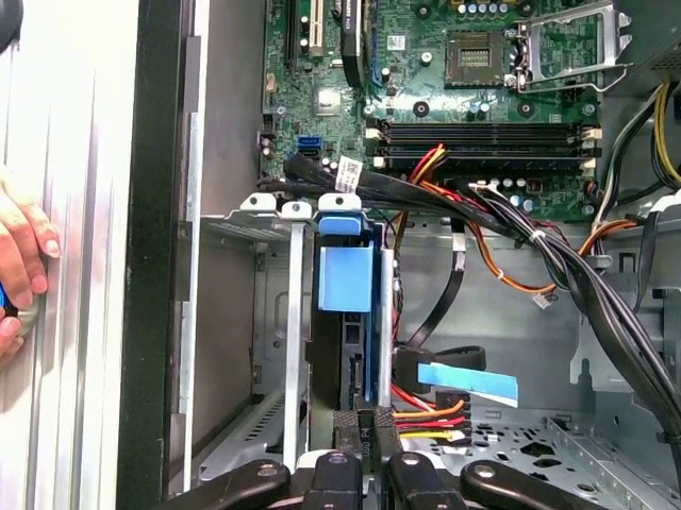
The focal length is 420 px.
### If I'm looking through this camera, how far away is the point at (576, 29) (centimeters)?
Approx. 29.4 cm.

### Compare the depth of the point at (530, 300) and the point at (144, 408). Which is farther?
The point at (530, 300).

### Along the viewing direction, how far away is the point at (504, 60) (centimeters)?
Approx. 30.5 cm.

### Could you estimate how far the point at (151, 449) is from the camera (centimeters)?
Approx. 16.0 cm.

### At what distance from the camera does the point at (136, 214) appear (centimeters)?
Approx. 16.3 cm.

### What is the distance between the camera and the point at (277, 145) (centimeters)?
Approx. 31.9 cm.

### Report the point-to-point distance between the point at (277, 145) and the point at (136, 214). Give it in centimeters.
Approx. 17.3 cm.

